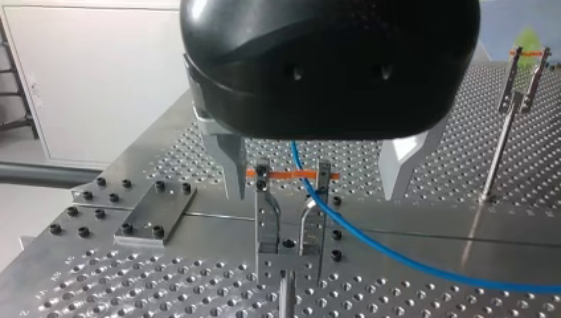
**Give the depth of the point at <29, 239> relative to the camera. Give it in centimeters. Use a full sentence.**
From the lens, the point at <29, 239> is about 40.0 centimeters away.

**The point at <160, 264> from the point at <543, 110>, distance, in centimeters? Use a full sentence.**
From the point at <160, 264> to the point at <543, 110> it is 68.1 centimeters.

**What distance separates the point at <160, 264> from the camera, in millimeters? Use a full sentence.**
In this image, the depth of the point at <160, 264> is roughly 355 millimeters.

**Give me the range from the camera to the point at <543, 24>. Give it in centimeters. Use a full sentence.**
The point at <543, 24> has a depth from the camera of 106.9 centimeters.

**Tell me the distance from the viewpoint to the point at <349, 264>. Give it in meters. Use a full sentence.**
The point at <349, 264> appears at a camera distance of 0.359 meters.

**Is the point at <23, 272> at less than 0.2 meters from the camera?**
No

